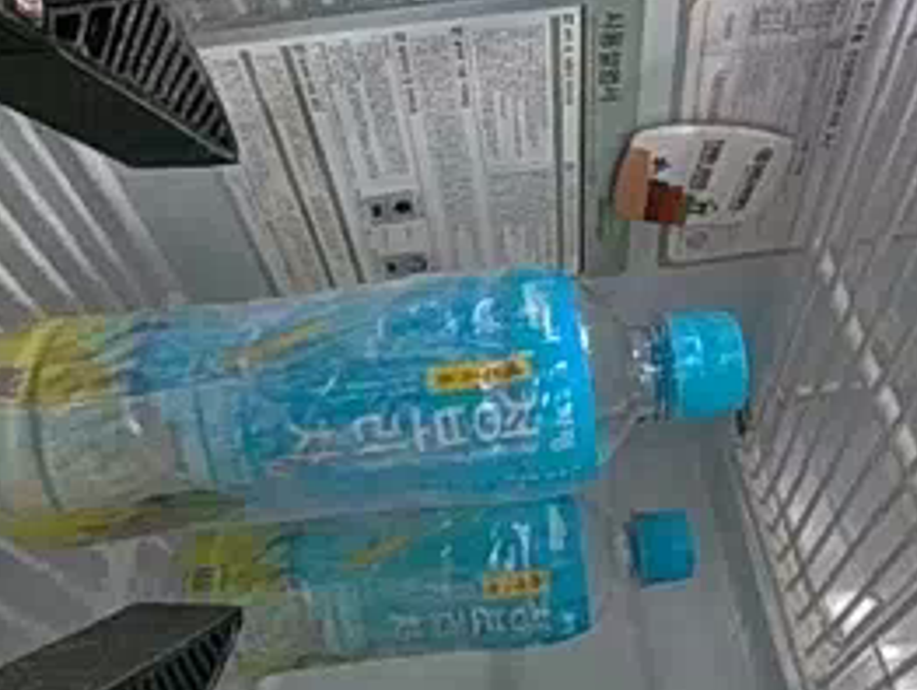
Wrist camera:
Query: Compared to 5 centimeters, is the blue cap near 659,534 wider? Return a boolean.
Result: false
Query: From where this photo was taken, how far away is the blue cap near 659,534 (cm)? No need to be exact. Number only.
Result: 30
